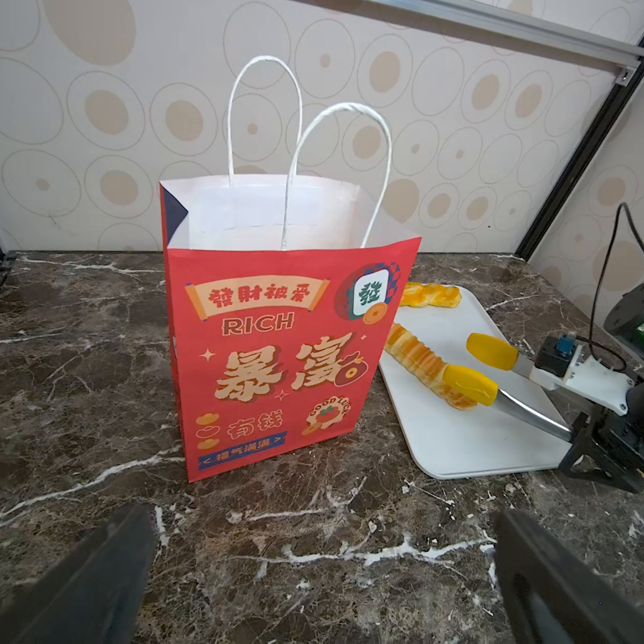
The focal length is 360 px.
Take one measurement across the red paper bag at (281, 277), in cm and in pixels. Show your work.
Physical span ≈ 29.7 cm
Opposite edges: (251, 175), (328, 438)
Span in the image = √((328 − 251)² + (438 − 175)²) = 274 px
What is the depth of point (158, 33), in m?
0.51
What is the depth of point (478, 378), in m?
0.50
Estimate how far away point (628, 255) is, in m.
0.79
